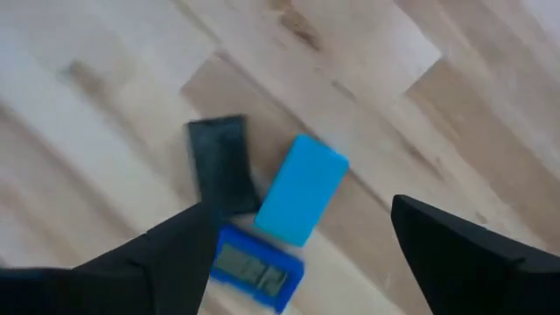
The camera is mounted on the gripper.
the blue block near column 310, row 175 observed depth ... 7 inches
